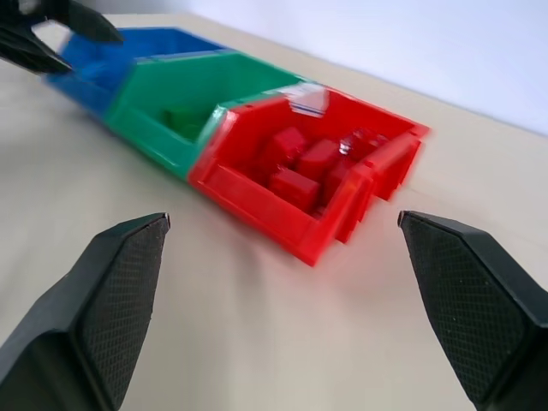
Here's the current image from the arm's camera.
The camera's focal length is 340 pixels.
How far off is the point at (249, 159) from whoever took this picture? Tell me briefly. I'd estimate 295 millimetres.
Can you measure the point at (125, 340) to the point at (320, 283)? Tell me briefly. Roughly 180 millimetres in a straight line.
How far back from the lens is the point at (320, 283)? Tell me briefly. 236 millimetres or so.
